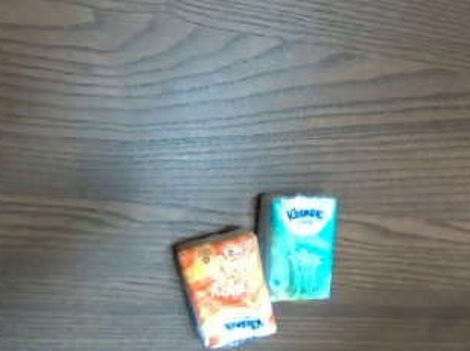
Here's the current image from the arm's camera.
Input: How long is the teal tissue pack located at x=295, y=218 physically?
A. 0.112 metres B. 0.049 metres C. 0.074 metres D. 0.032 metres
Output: C
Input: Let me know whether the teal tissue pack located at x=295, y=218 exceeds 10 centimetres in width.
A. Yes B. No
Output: B
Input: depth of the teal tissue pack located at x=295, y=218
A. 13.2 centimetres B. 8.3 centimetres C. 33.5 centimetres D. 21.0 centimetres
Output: C
